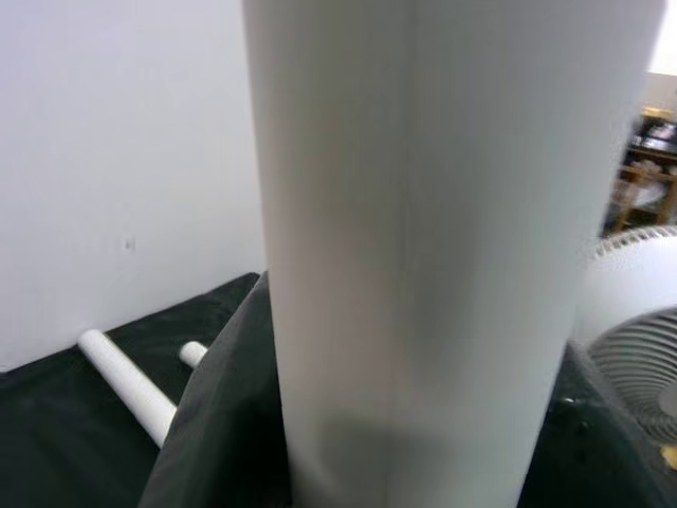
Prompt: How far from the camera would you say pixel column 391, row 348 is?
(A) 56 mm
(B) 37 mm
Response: (A)

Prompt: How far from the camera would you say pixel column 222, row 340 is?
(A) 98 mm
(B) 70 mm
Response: (B)

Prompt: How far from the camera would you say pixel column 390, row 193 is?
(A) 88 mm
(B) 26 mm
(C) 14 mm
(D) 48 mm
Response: (D)

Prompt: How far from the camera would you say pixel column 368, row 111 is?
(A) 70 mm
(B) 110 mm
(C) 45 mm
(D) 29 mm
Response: (C)

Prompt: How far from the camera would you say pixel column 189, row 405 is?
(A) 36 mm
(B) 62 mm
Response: (B)

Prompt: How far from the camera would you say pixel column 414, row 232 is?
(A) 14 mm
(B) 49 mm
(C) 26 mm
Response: (B)

